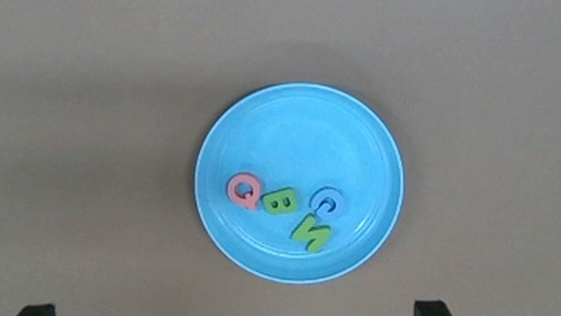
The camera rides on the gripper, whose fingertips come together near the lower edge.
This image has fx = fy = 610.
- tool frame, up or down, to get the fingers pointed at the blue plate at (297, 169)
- Down.
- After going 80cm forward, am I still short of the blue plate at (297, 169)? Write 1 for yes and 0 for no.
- 0
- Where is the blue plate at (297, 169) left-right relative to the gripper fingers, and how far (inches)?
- 1.4in to the right.
